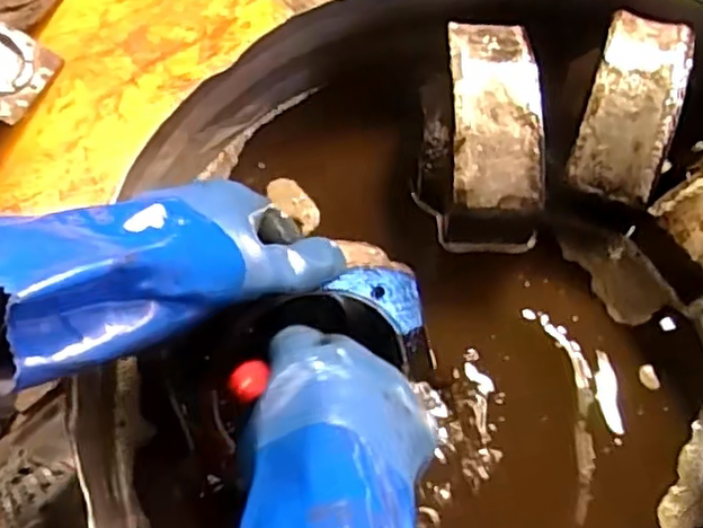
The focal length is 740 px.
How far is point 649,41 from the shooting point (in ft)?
1.835

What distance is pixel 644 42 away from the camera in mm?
557

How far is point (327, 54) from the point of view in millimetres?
596

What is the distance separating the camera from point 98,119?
1.077m

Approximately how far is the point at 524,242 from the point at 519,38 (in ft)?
0.517

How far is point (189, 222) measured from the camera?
0.377 meters

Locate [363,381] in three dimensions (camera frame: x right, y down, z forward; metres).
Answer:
(0.006, 0.060, 0.382)

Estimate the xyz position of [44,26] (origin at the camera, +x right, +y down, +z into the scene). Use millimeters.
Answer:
(-477, -368, 1154)

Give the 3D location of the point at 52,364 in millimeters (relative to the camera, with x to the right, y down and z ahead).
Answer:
(-129, 43, 320)

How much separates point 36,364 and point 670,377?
0.405m

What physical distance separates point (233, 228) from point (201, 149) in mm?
194

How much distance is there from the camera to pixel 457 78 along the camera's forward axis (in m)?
0.534

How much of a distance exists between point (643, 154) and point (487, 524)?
270 millimetres

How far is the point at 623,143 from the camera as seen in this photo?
1.697ft

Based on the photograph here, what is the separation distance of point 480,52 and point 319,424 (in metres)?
0.327

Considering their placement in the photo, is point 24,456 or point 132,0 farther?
point 132,0

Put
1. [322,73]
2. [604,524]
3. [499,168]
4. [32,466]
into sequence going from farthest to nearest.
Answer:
[32,466] → [322,73] → [499,168] → [604,524]

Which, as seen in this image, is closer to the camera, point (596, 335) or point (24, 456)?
point (596, 335)

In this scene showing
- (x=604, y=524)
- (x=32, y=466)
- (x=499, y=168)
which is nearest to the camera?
(x=604, y=524)

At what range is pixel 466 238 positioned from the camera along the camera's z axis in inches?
21.58

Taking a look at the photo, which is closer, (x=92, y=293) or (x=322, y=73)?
(x=92, y=293)

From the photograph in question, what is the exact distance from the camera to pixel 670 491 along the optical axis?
467 millimetres

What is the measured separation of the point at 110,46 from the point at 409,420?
0.970 metres
